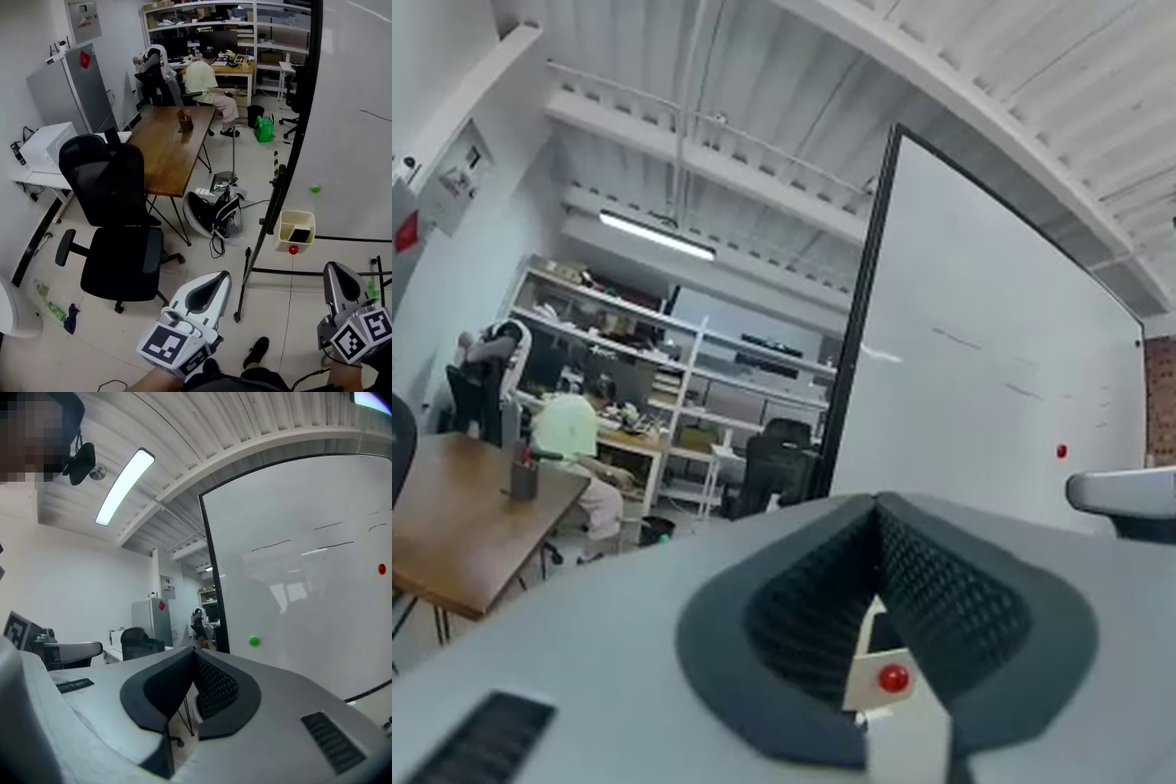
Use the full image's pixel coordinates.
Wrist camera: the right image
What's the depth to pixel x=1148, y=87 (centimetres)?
roughly 71.3 cm
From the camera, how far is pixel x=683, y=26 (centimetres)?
roughly 145.3 cm
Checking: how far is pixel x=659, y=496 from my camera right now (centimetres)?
roughly 416.1 cm
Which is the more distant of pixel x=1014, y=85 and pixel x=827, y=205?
pixel x=827, y=205
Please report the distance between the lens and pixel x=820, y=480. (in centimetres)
roughly 46.1 cm
